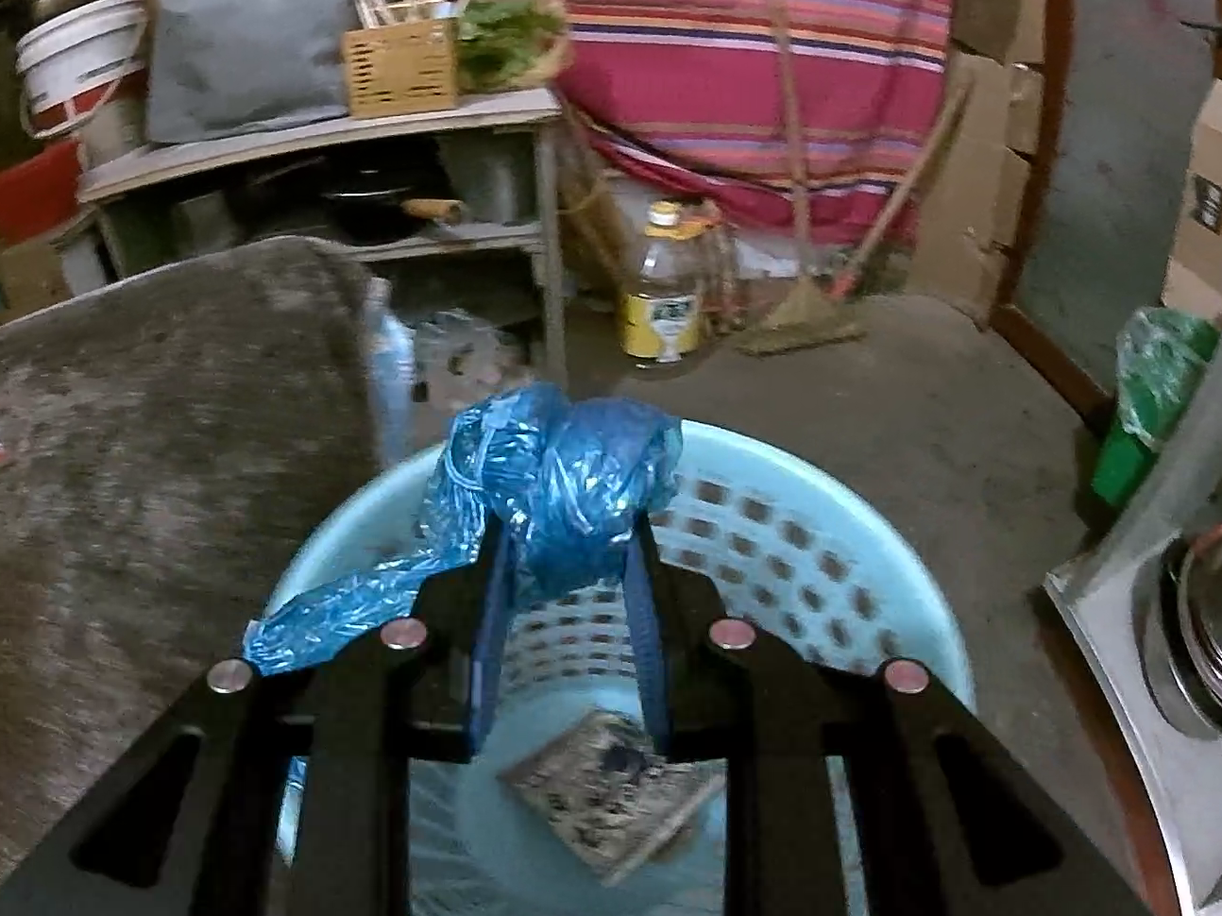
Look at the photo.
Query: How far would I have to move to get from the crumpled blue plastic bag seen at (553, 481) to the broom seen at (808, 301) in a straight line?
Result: 125.6 centimeters
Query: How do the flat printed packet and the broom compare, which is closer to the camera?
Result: the flat printed packet
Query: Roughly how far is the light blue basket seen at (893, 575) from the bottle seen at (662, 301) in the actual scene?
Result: 88.7 centimeters
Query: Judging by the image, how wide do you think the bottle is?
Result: 14.2 centimeters
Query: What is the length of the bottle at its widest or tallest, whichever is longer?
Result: 32.1 centimeters
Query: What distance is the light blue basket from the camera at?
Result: 19.8 centimeters
